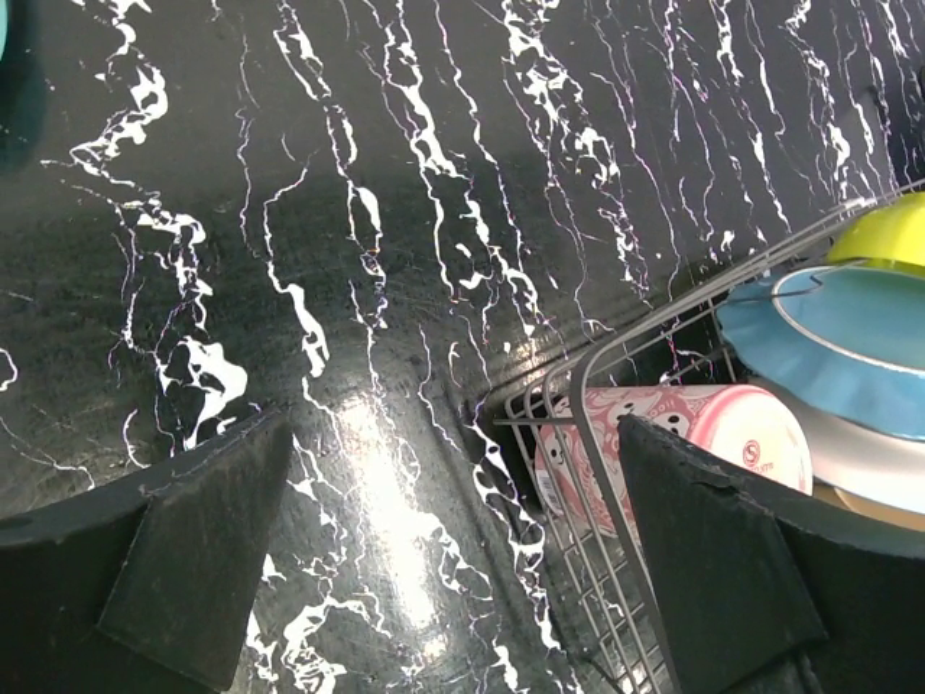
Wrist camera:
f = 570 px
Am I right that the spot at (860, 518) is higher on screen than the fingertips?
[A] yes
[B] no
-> B
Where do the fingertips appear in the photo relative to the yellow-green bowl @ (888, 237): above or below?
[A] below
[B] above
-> A
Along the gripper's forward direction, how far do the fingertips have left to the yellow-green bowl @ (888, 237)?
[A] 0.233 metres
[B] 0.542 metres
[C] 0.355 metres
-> A
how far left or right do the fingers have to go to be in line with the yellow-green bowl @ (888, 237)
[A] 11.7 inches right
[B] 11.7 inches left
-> A
